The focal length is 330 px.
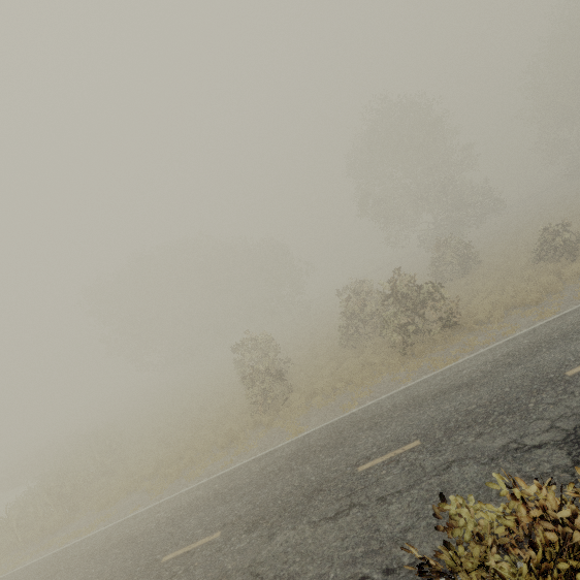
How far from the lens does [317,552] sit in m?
6.79

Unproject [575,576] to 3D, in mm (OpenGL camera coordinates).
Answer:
(2530, -2538, -2861)

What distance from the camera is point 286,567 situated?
6.82 m

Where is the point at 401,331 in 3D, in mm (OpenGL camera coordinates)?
(5189, -1937, -15153)

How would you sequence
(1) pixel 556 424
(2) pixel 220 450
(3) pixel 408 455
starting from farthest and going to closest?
1. (2) pixel 220 450
2. (3) pixel 408 455
3. (1) pixel 556 424

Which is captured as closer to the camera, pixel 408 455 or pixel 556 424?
pixel 556 424

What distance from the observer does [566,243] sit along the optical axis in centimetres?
1718

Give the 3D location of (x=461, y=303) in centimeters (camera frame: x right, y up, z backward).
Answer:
(972, -79, -1844)

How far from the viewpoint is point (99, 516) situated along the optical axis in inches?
572

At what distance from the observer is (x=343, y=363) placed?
57.8ft

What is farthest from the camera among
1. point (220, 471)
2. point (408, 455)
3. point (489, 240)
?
point (489, 240)

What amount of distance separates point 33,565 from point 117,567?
6.00m

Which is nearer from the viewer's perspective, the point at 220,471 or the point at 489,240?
the point at 220,471

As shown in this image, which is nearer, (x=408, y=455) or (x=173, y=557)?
(x=408, y=455)

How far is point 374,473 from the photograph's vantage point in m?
8.20

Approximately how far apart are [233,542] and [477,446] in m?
6.36

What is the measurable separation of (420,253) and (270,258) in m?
23.9

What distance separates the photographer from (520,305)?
14287 mm
